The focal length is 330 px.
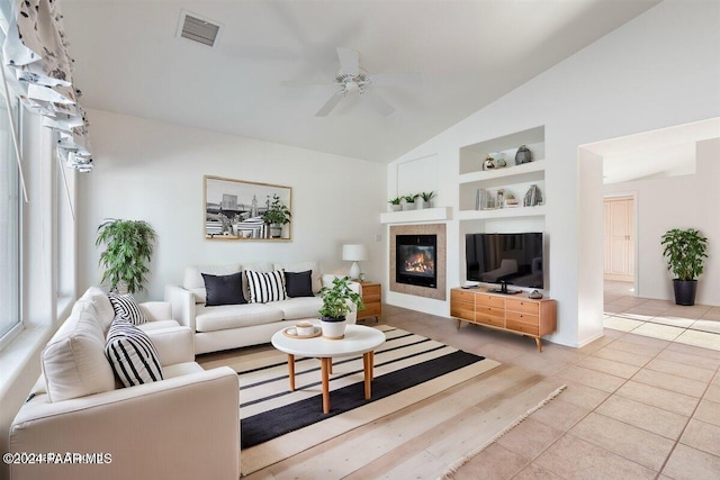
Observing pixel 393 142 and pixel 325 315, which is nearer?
pixel 325 315

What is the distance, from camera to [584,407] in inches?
95.9

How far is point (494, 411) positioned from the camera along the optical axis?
7.76 ft

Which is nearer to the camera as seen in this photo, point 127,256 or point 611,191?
point 127,256

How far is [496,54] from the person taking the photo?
3510 millimetres

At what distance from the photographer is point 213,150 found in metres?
4.32

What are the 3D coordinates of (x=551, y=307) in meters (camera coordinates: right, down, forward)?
(2.18, 0.77, 3.81)

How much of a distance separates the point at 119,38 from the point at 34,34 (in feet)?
6.44

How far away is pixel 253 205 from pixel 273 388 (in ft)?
8.75

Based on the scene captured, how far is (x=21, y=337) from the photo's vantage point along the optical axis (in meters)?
1.88

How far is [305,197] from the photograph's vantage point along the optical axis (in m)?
5.11

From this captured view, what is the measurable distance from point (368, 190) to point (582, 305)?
11.7 feet

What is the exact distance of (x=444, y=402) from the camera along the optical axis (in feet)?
8.18

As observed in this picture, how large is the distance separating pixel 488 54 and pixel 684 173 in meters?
6.57

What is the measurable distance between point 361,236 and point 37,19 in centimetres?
482

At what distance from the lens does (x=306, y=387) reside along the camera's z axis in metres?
2.73

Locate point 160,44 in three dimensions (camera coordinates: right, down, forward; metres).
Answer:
(-1.66, -1.63, 2.79)

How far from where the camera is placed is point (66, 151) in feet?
7.64

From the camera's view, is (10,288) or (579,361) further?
(579,361)

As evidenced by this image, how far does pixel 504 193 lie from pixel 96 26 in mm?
4752

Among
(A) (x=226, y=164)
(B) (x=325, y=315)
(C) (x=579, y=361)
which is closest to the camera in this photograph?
(B) (x=325, y=315)

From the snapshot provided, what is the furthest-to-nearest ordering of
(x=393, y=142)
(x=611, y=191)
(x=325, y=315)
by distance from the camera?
(x=611, y=191)
(x=393, y=142)
(x=325, y=315)

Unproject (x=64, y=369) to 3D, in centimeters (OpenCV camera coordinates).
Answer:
(-111, 49, 126)
